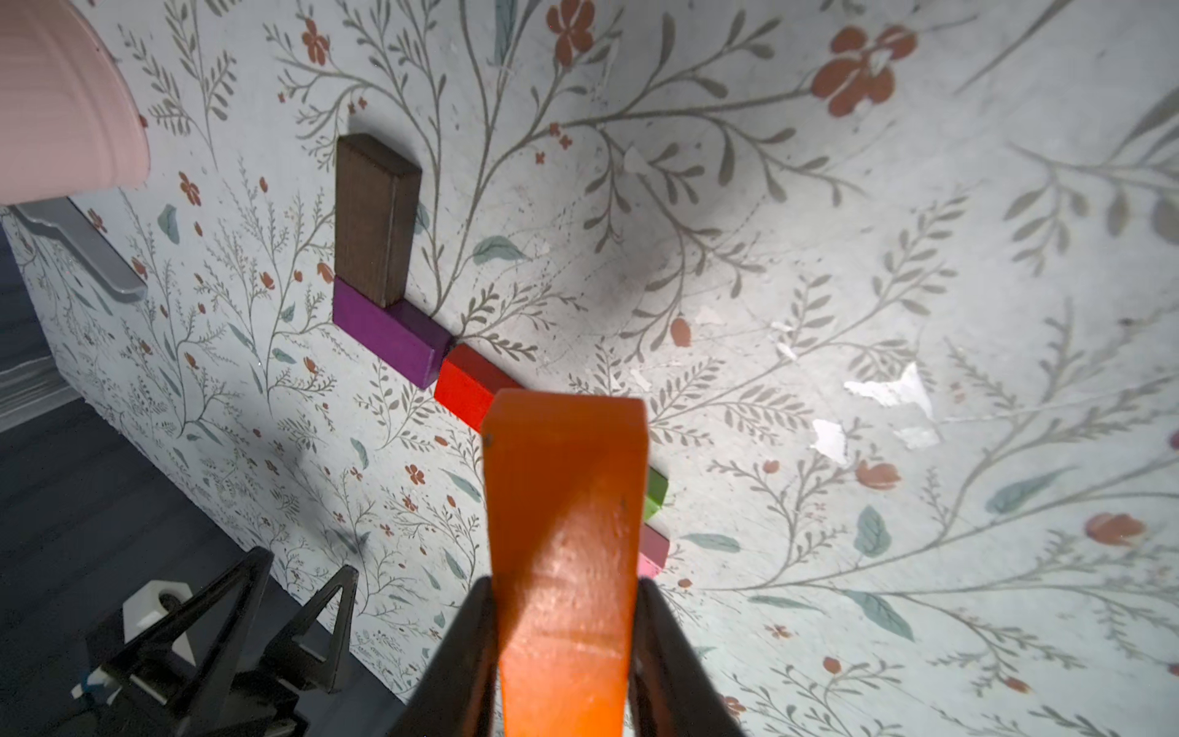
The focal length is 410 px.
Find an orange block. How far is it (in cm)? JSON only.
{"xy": [575, 679], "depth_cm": 9.0}
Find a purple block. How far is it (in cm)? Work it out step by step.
Pixel: (399, 333)
Edges: (334, 285), (440, 365)
Size in the image = sqrt((440 - 334)^2 + (365 - 285)^2) = 133 px
Physical size: about 6.6 cm
Depth = focal length * physical size / size in the image = 410 * 6.6 / 133 = 20.3 cm
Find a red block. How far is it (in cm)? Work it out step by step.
Pixel: (473, 379)
Edges: (452, 412), (490, 362)
Size in the image = sqrt((490 - 452)^2 + (412 - 362)^2) = 63 px
Physical size: about 3.2 cm
Depth = focal length * physical size / size in the image = 410 * 3.2 / 63 = 20.8 cm
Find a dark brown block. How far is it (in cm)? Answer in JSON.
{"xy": [378, 180], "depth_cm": 16.5}
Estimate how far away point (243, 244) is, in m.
0.254
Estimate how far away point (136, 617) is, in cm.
26.8
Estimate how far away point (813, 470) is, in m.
0.156
